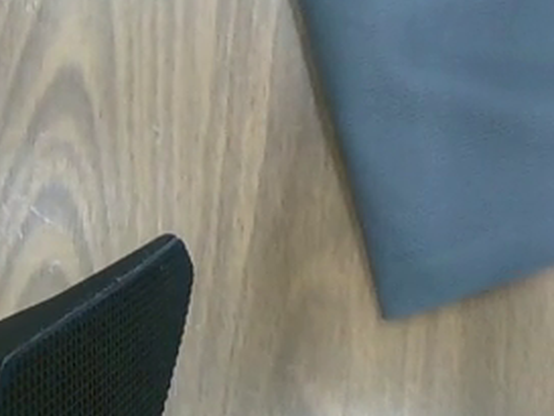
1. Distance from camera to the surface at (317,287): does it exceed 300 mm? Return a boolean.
false
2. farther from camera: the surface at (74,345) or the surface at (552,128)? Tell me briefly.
The surface at (552,128) is farther.
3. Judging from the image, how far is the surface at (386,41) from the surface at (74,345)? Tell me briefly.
Somewhere around 127 mm.
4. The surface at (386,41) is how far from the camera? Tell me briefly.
It's roughly 209 mm from the lens.
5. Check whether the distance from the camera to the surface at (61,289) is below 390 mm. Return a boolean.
true
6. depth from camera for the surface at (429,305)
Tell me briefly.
The surface at (429,305) sits about 214 mm away.
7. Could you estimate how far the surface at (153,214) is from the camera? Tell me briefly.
The depth is 217 mm.
